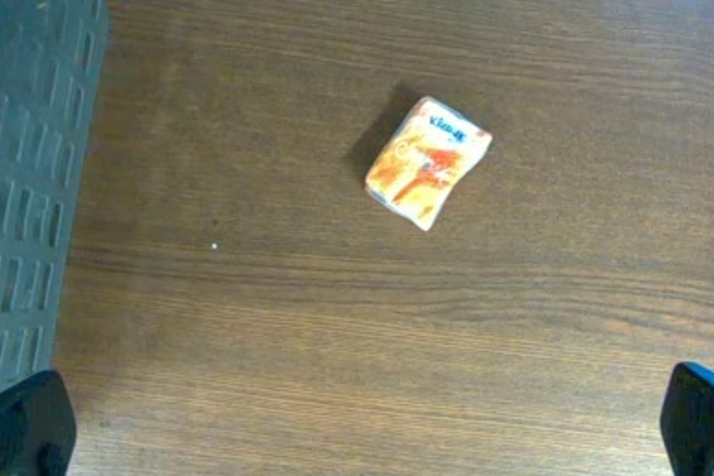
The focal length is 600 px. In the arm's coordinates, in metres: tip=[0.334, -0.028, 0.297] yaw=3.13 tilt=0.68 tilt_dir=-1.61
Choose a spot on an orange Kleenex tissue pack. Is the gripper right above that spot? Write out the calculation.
Orange Kleenex tissue pack: at (438, 144)
Where the gripper would land: (357, 344)
Gap right in the image ≈ 0.051 m
Gap up in the image ≈ 0.130 m
Image right, in the arm's axes = (cos(yaw), sin(yaw)) = (cos(3.13), sin(3.13)) = (-1.000, 0.012)
Image up, in the arm's axes = (-sin(yaw), cos(yaw)) = (-0.012, -1.000)
Move = gap right · image right + gap up · image up = 0.051 · (-1.000, 0.012) + 0.130 · (-0.012, -1.000) = (-0.053, -0.129) m
Goal = tip + move = (0.334, -0.028) + (-0.053, -0.129) = (0.281, -0.157) m
Length of the move = √((-0.053)² + (-0.129)²) = 0.139 m
Lined up (within 0.02 m)? 0.139 ≥ 0.02, so no
